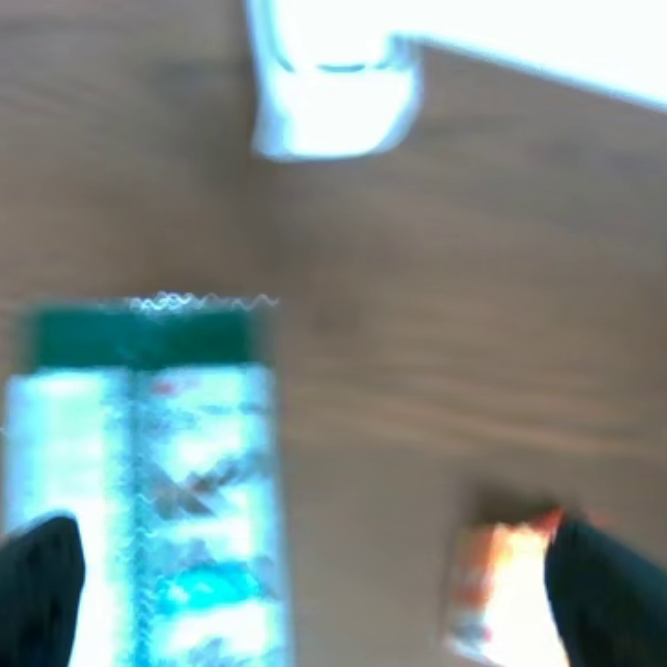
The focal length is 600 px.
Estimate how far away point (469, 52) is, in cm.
53.2
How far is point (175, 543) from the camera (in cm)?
33.2
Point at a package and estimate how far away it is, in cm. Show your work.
Position in the image: (139, 399)
Opposite edges: (6, 491), (278, 478)
Apparent size = √((278 - 6)² + (491 - 478)²) = 272 px
Real size ≈ 15.2 cm
Depth = focal length × real size / apparent size = 600 × 15.2 / 272 = 33.5 cm
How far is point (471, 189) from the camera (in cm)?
48.8
